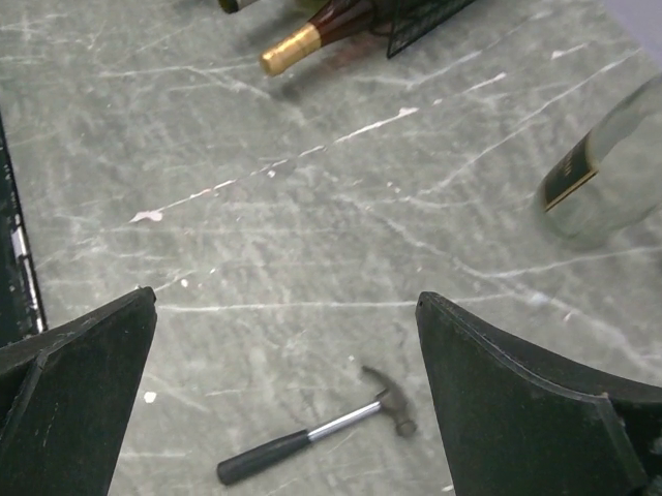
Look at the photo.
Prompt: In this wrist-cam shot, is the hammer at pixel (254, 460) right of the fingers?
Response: No

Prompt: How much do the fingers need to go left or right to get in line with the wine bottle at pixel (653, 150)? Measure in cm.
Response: 24.1 centimetres right

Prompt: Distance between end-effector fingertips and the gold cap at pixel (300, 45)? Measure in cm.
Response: About 38.7 centimetres

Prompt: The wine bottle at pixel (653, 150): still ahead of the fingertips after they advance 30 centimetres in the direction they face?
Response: No

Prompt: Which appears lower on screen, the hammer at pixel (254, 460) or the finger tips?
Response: The hammer at pixel (254, 460)

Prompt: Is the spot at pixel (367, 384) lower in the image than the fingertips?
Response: Yes

